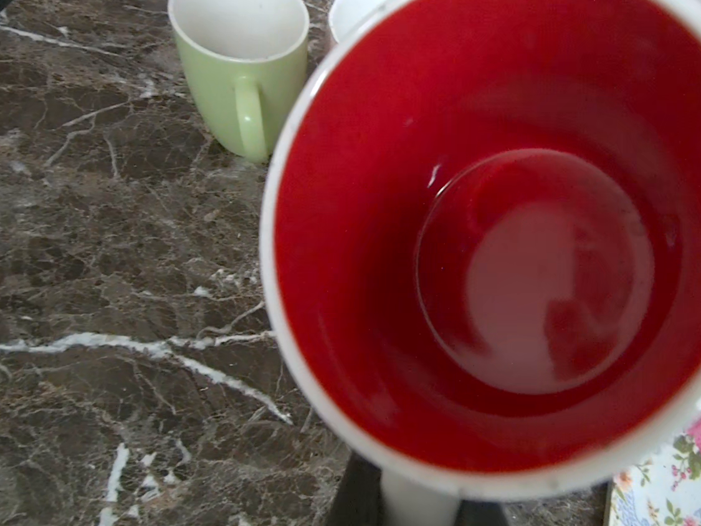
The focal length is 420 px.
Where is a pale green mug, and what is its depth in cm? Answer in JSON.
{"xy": [237, 14], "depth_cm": 29.2}
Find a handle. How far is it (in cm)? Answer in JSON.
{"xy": [249, 112], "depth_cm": 24.4}
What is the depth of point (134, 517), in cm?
22.1
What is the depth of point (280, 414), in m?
0.260
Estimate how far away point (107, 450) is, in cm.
23.1
